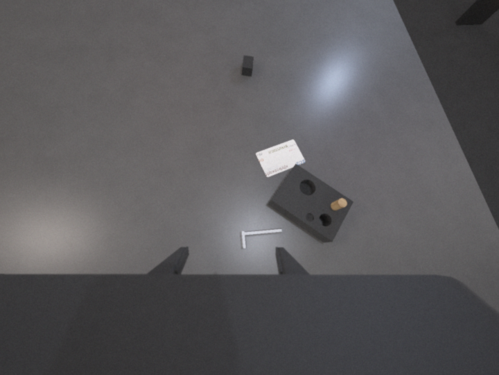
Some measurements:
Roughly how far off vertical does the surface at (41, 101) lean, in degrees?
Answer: 90
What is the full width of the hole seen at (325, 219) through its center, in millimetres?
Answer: 22
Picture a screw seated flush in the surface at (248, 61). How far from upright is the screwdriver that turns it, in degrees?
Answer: 0
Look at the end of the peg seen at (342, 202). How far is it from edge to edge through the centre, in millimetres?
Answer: 15
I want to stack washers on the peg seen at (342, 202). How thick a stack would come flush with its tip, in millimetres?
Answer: 27
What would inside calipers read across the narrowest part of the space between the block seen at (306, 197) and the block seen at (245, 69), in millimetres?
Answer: 228
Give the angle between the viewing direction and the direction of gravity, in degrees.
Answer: 18
